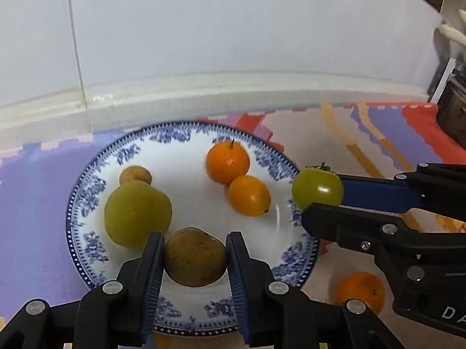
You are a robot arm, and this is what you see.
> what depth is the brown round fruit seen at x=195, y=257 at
~9.9 cm.
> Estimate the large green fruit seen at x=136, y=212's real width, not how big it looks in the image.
~4.7 cm.
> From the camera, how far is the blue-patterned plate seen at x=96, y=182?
~22.7 cm.
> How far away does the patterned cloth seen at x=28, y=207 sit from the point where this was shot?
~21.2 cm.
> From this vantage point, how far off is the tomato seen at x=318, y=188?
~12.3 cm.
